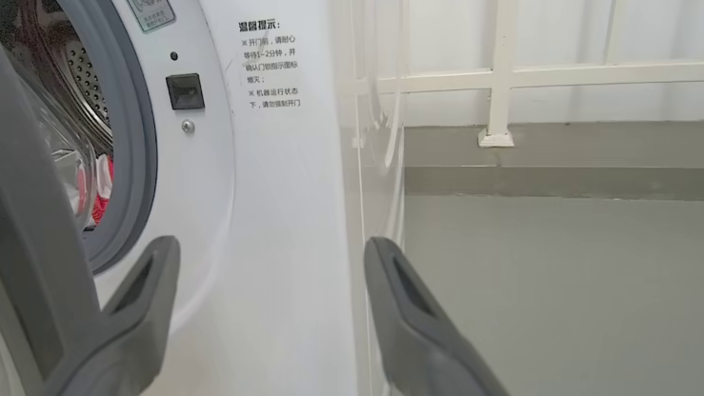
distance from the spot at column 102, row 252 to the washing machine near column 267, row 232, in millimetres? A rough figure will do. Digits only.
162
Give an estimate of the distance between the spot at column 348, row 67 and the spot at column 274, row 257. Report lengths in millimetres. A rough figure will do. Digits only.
130
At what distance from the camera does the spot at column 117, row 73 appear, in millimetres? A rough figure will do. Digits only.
283
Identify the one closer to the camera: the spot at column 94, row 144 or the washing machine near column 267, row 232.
washing machine near column 267, row 232
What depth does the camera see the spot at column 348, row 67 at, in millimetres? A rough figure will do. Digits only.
271
